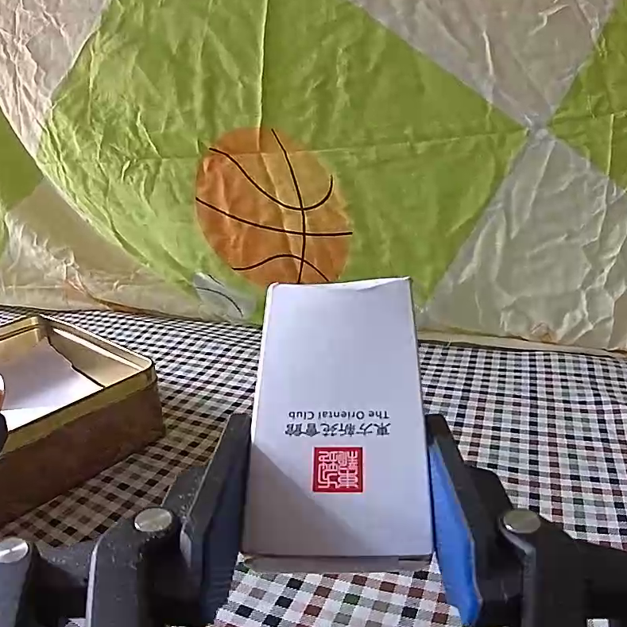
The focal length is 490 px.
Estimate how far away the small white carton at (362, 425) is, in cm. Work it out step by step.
Physical span ≈ 3.9 cm
Edge pixels: (252, 431), (423, 422)
Span in pixels = √((423 − 252)² + (431 − 422)²) = 171 px
Distance from the camera = focal length × physical span / span in pixels = 490 × 3.9 / 171 = 11.2 cm
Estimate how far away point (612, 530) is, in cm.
21.5
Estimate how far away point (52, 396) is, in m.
0.35
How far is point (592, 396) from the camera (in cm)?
35.4
